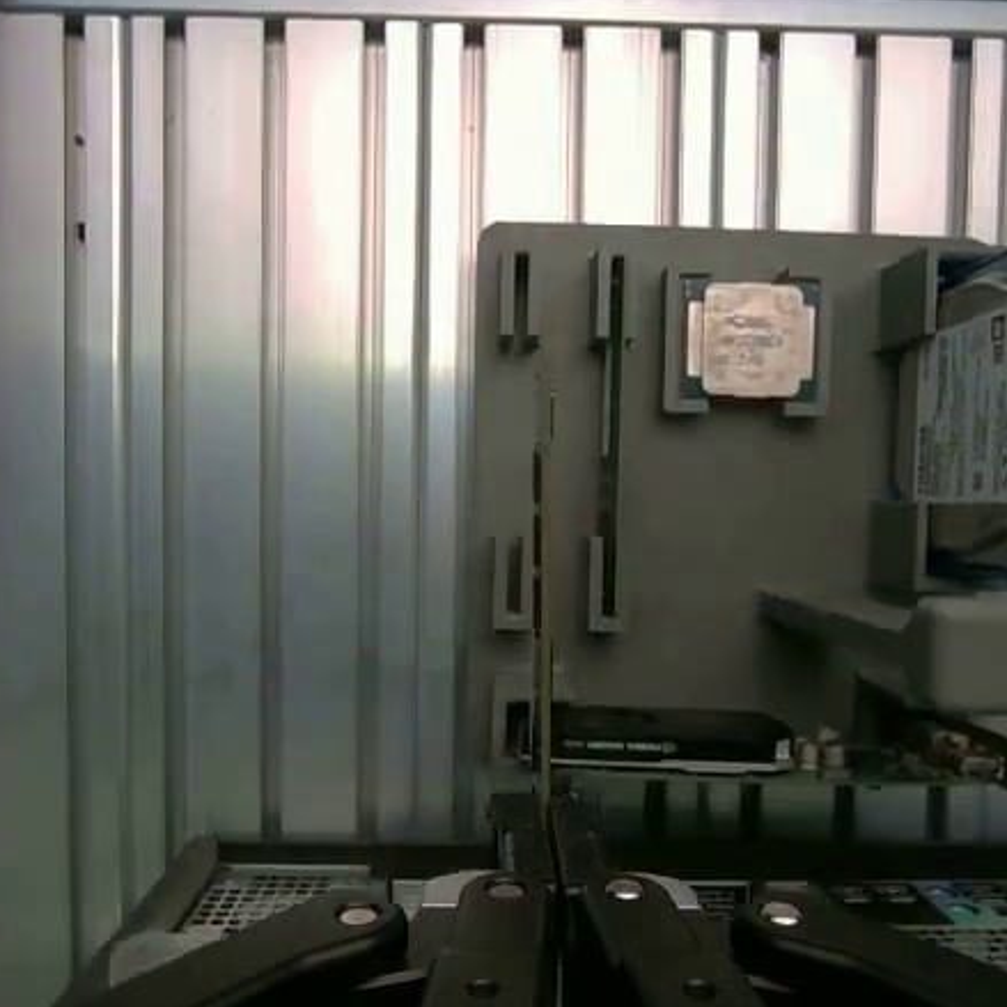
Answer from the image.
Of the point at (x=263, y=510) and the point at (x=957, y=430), the point at (x=263, y=510) is lower.
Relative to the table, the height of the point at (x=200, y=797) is zero centimetres.
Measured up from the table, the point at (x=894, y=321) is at two centimetres.
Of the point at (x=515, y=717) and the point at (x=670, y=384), the point at (x=670, y=384) is lower.
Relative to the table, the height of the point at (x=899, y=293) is two centimetres.
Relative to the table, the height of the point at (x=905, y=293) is three centimetres.
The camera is thirty-seven centimetres above the table.
